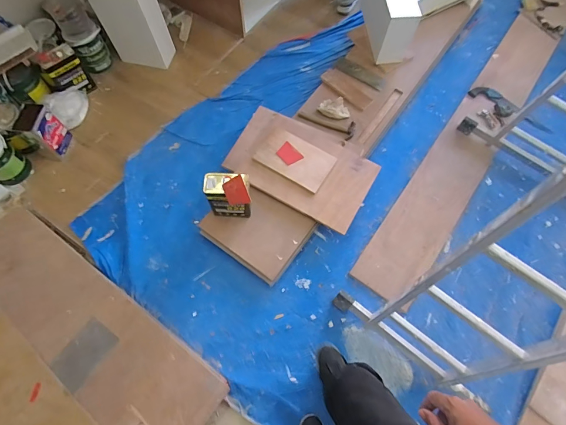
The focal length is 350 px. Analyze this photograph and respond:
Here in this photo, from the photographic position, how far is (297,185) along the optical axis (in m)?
1.52

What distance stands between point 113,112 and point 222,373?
140.3cm

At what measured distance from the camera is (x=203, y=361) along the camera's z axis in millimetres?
1298

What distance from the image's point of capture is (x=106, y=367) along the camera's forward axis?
4.186 ft

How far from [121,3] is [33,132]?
713 millimetres

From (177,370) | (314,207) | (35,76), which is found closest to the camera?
(177,370)

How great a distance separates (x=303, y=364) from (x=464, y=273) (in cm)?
81.2

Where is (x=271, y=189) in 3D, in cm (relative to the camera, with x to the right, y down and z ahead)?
(-5.0, -10.0, 152.2)

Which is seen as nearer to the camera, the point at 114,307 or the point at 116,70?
the point at 114,307

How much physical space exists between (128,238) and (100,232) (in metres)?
0.14

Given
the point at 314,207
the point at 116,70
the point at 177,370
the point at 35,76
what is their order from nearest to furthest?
the point at 177,370 → the point at 314,207 → the point at 35,76 → the point at 116,70

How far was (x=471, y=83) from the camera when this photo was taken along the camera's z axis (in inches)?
76.65

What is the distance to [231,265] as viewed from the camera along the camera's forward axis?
1486 mm

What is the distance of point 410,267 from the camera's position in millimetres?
1532

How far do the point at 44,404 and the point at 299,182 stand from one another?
125.4cm

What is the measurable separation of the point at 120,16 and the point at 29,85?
551 mm

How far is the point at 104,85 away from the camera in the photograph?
1867 mm

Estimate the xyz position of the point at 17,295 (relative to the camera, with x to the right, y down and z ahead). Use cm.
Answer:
(-104.4, 32.7, 136.0)

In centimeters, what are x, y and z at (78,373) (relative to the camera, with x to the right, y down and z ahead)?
(-74.4, 58.6, 125.9)

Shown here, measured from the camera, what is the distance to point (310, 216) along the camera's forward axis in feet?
4.86

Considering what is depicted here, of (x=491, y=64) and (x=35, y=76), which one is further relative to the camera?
(x=491, y=64)

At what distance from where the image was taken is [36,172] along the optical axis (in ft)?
5.43

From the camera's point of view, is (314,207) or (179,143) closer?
(314,207)
